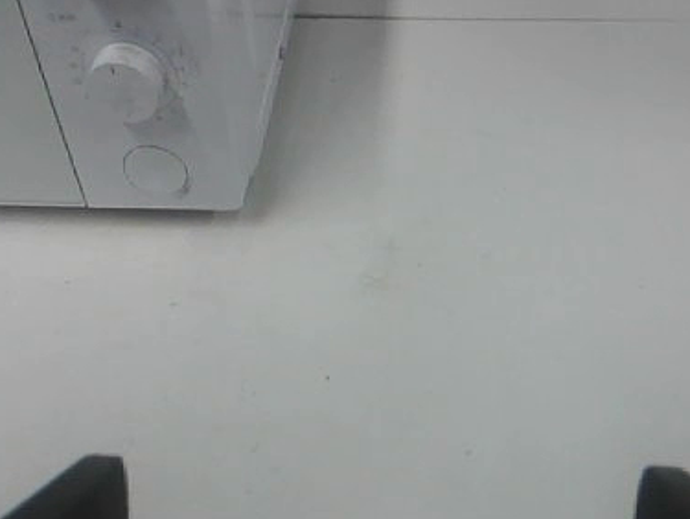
Question: What's the z-distance of the point at (54, 48) from the camera (metres)?
Answer: 0.478 m

Question: Please tell me the depth of the point at (429, 113) as seen from the camera. Measure in metres.
Answer: 0.628 m

Question: Depth reading at the point at (626, 94) (metres)?
Answer: 0.632 m

Question: Check if the point at (573, 227) is closer to camera than the point at (483, 376).
Answer: no

